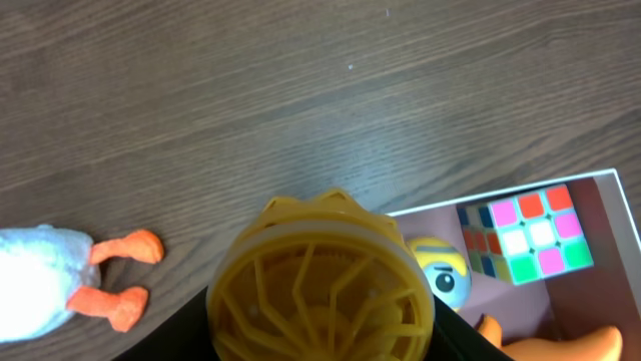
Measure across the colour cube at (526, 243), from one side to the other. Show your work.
Real size ≈ 5.6 cm
Edge pixels: (515, 196), (535, 280)
Size in the image = √((535 - 515)² + (280 - 196)²) = 86 px
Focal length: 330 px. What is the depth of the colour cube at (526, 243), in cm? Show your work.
Distance from the camera = focal length · real size / size in the image = 330 · 5.6 / 86 = 21.5 cm
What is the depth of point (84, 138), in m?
0.285
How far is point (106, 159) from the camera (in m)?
0.282
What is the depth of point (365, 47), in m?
0.295
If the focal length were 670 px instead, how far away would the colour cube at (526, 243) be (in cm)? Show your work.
Distance from the camera = focal length · real size / size in the image = 670 · 5.6 / 86 = 43.6 cm
